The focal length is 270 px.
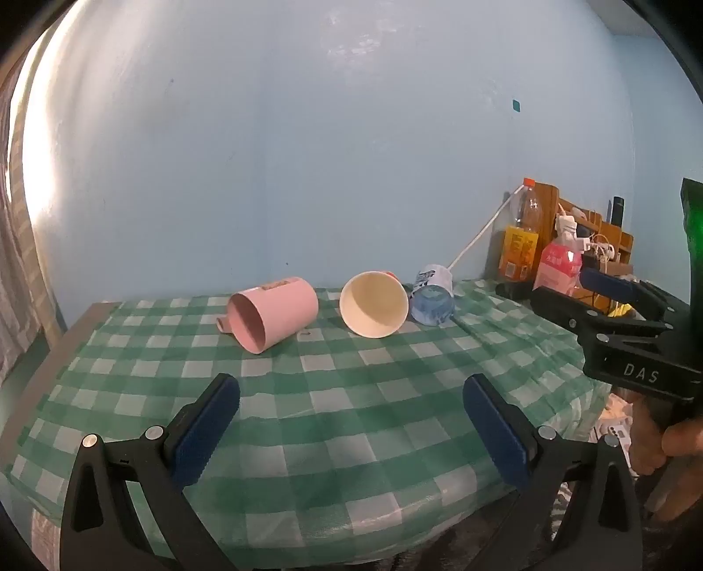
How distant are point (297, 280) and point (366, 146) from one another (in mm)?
267

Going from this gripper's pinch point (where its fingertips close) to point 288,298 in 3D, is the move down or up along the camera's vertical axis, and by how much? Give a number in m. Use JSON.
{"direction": "up", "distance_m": 0.031}

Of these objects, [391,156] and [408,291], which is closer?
[391,156]

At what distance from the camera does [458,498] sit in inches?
5.85

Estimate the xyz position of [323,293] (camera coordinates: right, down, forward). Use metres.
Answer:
(-0.045, -0.004, 0.467)

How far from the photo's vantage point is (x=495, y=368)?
0.29m

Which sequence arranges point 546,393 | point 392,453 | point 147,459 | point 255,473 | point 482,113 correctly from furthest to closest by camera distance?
point 482,113 → point 546,393 → point 392,453 → point 255,473 → point 147,459

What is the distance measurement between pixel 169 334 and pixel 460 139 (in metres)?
0.62

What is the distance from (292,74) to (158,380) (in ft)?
1.55

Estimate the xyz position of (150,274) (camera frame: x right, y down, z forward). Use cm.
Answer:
(-34.8, -3.7, 37.8)

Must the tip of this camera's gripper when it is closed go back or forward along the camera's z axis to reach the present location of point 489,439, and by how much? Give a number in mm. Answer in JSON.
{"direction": "back", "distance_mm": 55}

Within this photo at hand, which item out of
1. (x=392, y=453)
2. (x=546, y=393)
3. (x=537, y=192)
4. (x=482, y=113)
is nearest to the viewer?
(x=392, y=453)

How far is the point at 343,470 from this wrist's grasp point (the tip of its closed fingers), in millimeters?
103

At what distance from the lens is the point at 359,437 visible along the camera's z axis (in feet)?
0.66

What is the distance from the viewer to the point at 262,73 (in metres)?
0.31

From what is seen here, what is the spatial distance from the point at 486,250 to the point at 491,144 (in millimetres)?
255

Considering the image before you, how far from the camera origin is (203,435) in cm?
7.2

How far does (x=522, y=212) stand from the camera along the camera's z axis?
1.751 feet

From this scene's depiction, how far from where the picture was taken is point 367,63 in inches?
13.51

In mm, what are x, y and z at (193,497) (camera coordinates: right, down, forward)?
(-108, 140, 124)

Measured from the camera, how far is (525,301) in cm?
49.3

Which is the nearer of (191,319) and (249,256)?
(191,319)

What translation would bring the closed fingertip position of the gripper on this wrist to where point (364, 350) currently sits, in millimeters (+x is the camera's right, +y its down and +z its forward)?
(19, 31, 191)

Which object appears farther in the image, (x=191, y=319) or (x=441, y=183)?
(x=441, y=183)

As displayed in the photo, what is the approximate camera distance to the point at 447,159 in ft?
1.52

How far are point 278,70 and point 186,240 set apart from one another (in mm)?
320

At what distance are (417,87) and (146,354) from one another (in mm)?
610
